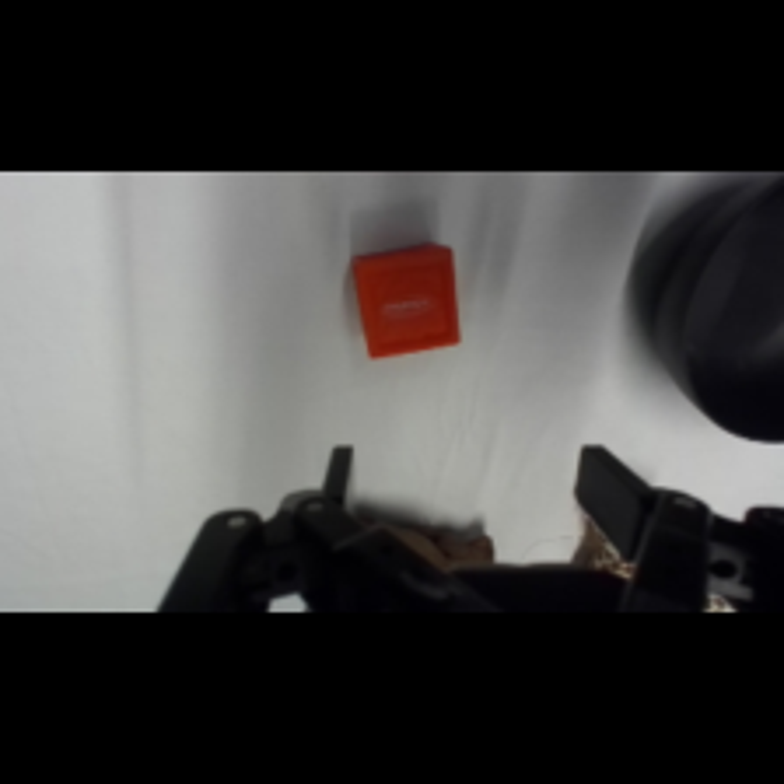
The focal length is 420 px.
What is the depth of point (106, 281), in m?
0.27
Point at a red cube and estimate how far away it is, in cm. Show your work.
Pixel: (404, 299)
Edge pixels: (399, 248), (417, 348)
Apparent size = √((417 − 399)² + (348 − 248)²) = 102 px
Actual size ≈ 5.6 cm
Depth = focal length × actual size ÷ apparent size = 420 × 5.6 ÷ 102 = 23.1 cm
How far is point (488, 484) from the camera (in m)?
0.34
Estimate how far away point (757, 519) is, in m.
0.10
